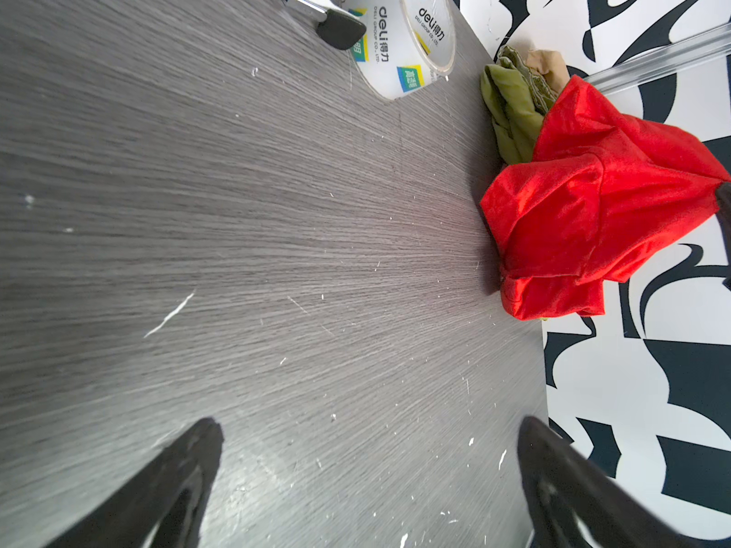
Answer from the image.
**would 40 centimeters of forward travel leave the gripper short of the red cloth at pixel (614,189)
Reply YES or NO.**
NO

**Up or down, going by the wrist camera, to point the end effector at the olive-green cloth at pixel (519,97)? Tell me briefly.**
It has to go up to point at the olive-green cloth at pixel (519,97).

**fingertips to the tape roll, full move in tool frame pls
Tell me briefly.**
3.3 centimeters to the right, 11.6 centimeters up and 19.4 centimeters forward from the fingertips.

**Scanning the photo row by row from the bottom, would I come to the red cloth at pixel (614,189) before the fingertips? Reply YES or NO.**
NO.

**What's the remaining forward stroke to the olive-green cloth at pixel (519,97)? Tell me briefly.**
37.8 centimeters ahead.

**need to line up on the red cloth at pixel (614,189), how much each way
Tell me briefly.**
Go 27.0 centimeters to the right and 1.0 centimeters up.

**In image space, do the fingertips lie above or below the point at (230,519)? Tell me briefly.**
The fingertips appear above the point at (230,519) in the image.

